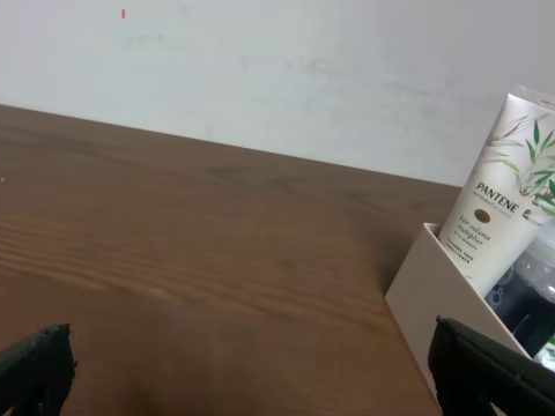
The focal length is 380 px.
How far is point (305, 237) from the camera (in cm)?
43.2
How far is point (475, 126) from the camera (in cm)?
57.9
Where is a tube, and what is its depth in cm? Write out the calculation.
Position in the image: (546, 151)
Edges: (482, 151), (553, 215)
Size in the image = √((553 - 482)² + (215 - 151)²) = 96 px
Actual size ≈ 6.2 cm
Depth = focal length × actual size / size in the image = 380 × 6.2 / 96 = 24.5 cm
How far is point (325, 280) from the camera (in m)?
0.375
